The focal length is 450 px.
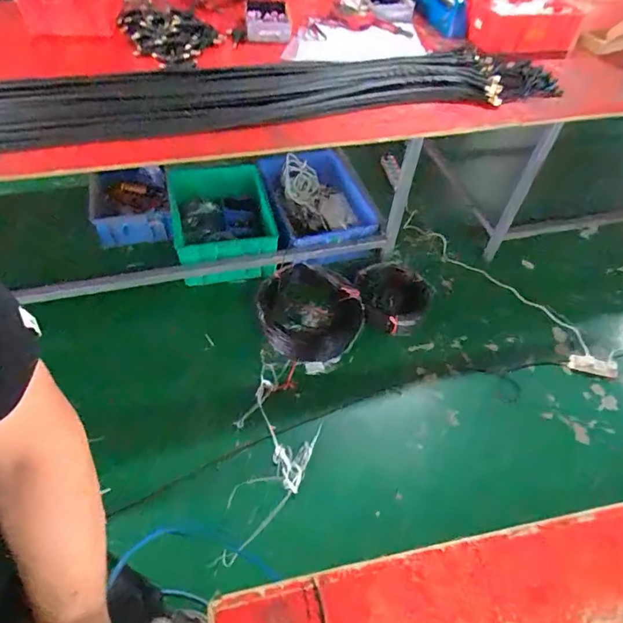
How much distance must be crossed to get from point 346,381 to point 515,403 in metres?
0.62

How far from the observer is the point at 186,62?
5.339 ft

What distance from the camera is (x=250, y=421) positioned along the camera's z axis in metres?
1.57

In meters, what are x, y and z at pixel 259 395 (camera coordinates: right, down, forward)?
(-0.186, 0.301, 1.626)

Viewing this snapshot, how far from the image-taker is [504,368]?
172.3 cm

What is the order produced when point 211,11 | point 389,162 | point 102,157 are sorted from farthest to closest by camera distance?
point 389,162, point 211,11, point 102,157

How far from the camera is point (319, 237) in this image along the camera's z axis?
1913 millimetres

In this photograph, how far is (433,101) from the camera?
4.904 feet

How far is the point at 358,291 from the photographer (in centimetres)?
183.4

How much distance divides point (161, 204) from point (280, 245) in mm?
652

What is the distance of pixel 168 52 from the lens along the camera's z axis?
1643 millimetres

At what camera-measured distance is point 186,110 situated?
58.99 inches

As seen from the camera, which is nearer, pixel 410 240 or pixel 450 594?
pixel 450 594

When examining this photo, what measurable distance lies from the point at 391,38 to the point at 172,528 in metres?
1.92

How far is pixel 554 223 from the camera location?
2.11m

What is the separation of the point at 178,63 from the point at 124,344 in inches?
41.33

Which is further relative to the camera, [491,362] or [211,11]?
[211,11]

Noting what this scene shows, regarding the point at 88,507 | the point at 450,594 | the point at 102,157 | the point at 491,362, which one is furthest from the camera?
the point at 491,362

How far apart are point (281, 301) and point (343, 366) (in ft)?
1.37

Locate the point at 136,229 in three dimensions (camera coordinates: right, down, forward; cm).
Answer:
(-78.0, -36.5, 201.4)

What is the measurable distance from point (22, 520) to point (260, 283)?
157.2 centimetres

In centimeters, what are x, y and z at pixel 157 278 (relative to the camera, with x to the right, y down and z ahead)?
(-63.7, -13.6, 187.5)

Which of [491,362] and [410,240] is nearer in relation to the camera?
[491,362]
